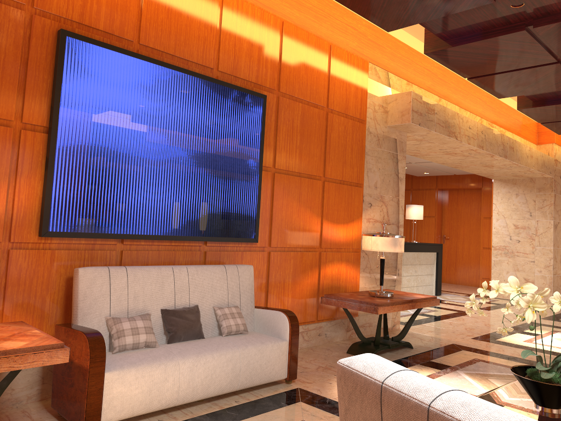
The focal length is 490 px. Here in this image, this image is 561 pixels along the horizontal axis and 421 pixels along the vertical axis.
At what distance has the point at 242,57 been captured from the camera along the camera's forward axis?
4.66 meters

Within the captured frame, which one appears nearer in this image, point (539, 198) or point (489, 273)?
point (539, 198)

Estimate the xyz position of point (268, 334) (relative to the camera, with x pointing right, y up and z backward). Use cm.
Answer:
(-11, -123, -416)

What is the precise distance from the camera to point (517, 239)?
1105 centimetres

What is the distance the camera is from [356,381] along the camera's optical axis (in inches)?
45.9

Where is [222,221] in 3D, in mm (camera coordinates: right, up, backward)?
(-527, -272, -4386)

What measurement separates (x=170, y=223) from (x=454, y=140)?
16.1 feet

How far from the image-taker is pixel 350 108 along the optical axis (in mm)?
5886

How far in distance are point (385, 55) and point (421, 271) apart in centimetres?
545

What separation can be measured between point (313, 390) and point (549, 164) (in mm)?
8831

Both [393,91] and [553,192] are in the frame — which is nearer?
[393,91]

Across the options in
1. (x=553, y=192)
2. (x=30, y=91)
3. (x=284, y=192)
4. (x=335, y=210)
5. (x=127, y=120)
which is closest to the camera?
(x=30, y=91)

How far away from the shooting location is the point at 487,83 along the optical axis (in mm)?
6211

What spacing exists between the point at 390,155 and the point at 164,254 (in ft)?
12.1

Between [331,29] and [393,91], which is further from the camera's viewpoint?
[393,91]

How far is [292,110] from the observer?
515 centimetres

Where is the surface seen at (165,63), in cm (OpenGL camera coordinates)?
(-94, 104, -398)

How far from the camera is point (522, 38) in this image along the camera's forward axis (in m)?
4.80

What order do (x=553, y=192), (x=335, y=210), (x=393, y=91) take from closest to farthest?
1. (x=335, y=210)
2. (x=393, y=91)
3. (x=553, y=192)

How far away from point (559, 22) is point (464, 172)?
802 centimetres

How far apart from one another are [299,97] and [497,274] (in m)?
8.28

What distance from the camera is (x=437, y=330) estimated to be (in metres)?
6.69

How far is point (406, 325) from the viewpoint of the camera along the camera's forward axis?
5.46 metres
